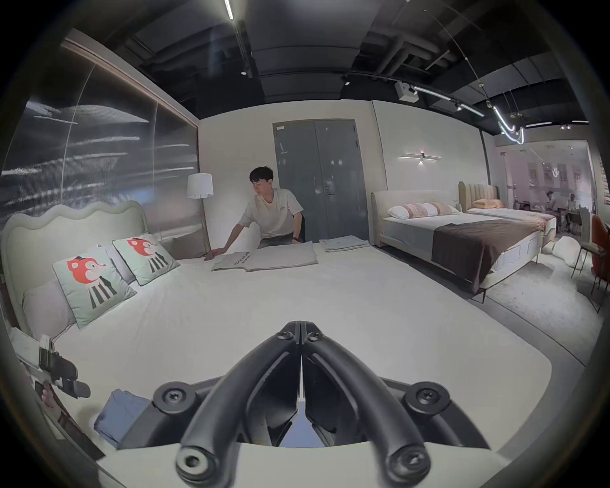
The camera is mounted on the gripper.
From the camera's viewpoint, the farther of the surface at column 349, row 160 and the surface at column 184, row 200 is the surface at column 349, row 160.
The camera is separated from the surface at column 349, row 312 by 47 cm.
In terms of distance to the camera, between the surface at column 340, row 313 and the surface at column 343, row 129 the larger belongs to the surface at column 343, row 129.
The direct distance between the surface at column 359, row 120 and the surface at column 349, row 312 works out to 339 cm.
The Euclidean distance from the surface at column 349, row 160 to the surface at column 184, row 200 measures 271 cm.
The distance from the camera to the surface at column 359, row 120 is 267 cm.
